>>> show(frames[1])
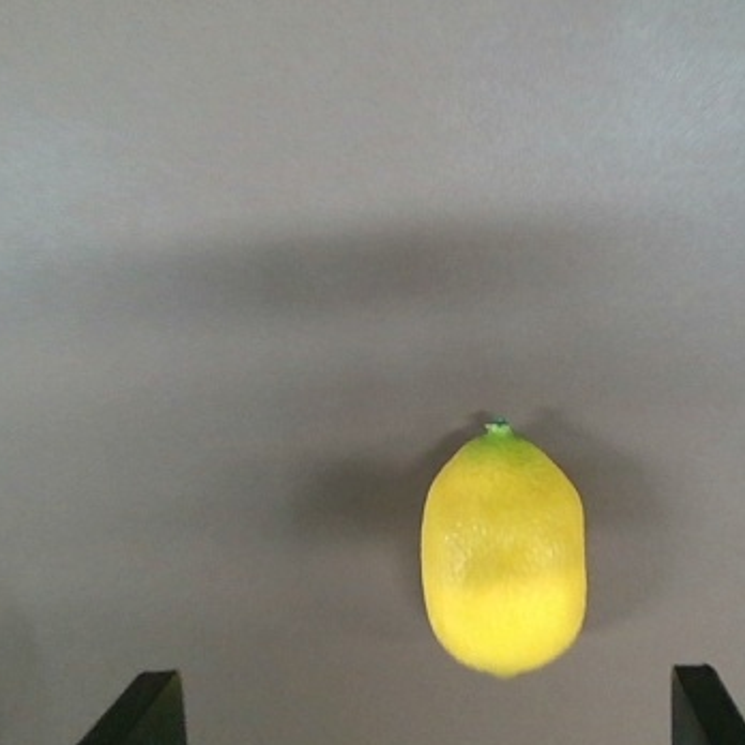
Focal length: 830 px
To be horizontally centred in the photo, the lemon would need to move left.
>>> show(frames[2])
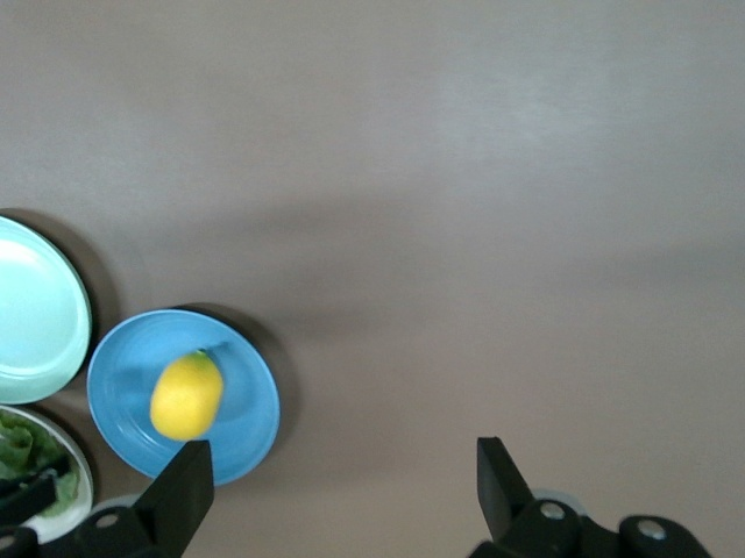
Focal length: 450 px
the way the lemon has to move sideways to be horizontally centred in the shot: right.
